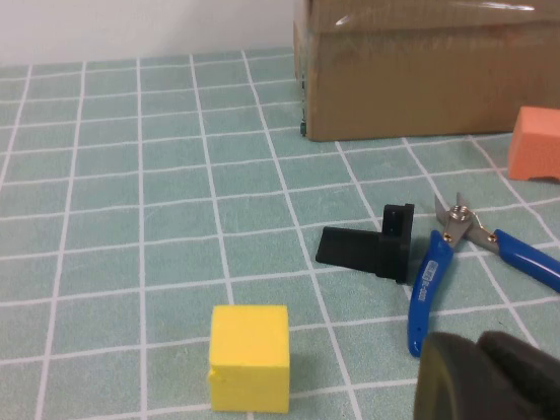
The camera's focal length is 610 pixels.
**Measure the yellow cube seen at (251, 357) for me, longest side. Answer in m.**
Around 0.048 m, longest side.

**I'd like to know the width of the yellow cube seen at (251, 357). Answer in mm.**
Around 34 mm across.

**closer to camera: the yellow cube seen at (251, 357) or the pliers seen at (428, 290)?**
Looks like the yellow cube.

